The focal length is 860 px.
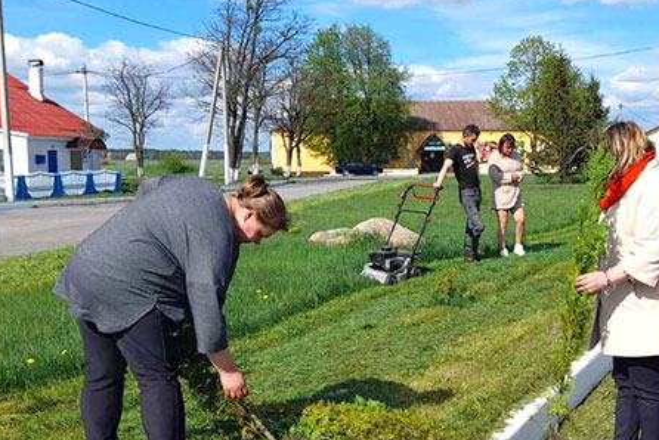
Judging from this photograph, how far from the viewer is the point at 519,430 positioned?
4572 millimetres

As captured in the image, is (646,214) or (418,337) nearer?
(646,214)

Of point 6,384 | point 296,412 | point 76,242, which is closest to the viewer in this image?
point 296,412

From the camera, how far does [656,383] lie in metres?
4.09

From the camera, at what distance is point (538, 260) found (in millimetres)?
11395

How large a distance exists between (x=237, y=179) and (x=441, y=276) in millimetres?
43526

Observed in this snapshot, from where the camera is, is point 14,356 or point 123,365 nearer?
point 123,365

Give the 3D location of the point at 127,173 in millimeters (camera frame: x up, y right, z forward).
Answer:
(3633, -15819, 69183)

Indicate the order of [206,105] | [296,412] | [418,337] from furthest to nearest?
[206,105] → [418,337] → [296,412]

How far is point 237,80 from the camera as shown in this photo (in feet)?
190

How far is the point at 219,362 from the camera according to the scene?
382 centimetres

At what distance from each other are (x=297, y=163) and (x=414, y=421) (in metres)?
73.3

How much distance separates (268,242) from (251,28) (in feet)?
149

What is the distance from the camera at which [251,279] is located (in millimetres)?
9925

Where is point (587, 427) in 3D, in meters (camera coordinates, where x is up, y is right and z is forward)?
(-1.27, 1.58, 5.15)

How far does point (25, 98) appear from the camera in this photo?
167 feet

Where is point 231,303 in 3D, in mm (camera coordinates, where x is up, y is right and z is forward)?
(-835, -972, 8634)

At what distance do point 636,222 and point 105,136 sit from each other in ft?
170

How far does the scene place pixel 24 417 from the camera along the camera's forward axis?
535 centimetres

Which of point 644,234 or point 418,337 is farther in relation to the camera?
point 418,337

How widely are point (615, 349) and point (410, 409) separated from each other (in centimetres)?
148

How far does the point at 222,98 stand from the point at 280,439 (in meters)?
48.8

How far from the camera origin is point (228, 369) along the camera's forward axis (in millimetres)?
3850
